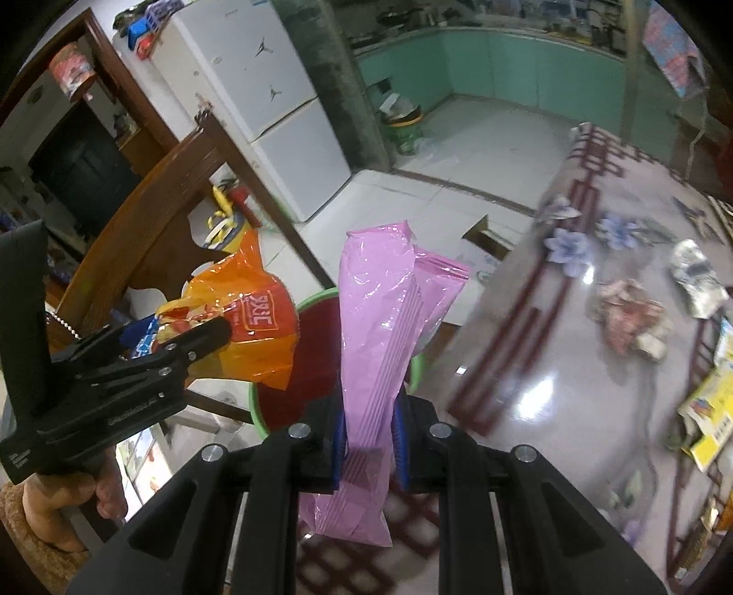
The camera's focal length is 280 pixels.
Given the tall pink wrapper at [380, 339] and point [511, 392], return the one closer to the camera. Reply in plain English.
The tall pink wrapper at [380, 339] is closer to the camera.
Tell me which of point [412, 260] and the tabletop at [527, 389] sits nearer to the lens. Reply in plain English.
Point [412, 260], it seems.
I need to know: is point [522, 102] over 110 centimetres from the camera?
yep
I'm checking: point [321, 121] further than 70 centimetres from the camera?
yep
